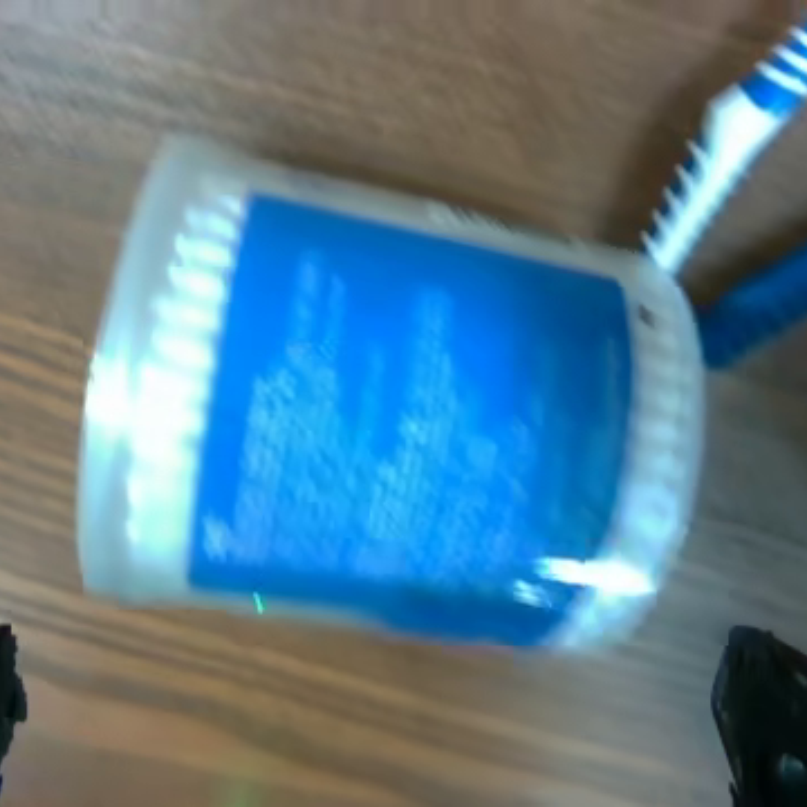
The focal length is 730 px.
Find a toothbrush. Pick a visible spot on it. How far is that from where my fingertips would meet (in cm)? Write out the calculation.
Where the fingertips would meet: pixel (365, 662), depth ≈ 9.5 cm
Toothbrush: pixel (752, 110), depth ≈ 13.6 cm
Ahead = object depth - fingertip depth = 13.6 - 9.5 = 4.1 cm
Right of the fingertips ≈ 7.2 cm
Down from the fingertips ≈ -8.9 cm
Distance = √(ahead² + right² + down²) = √(4.1² + 7.2² + (-8.9)²) = 12.2 cm
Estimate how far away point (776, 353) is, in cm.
17.2
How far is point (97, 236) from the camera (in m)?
0.161
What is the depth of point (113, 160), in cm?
15.3
